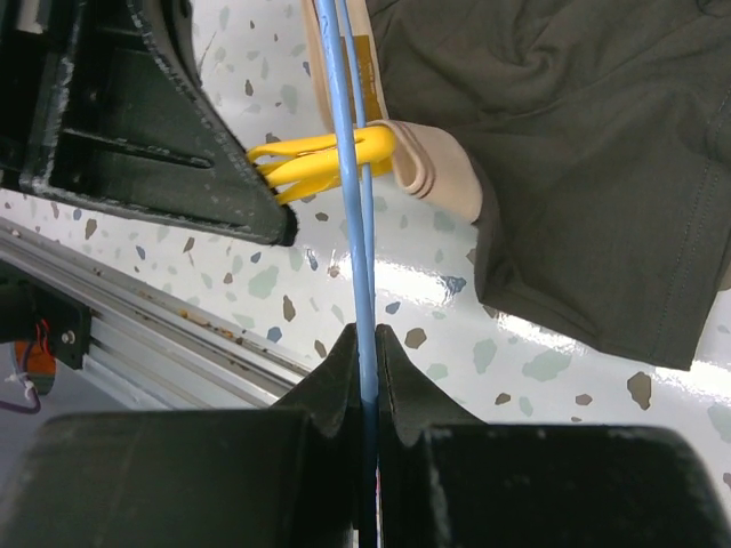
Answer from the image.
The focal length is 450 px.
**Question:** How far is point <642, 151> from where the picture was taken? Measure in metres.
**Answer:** approx. 0.213 metres

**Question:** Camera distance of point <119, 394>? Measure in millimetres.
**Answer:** approx. 443 millimetres

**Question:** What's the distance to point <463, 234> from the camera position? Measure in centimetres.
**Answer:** approx. 26.6 centimetres

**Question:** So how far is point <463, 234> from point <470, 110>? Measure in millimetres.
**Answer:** approx. 70 millimetres

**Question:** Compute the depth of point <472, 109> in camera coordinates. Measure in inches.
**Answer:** approx. 9.8 inches

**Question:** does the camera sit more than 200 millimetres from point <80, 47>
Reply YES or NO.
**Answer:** NO

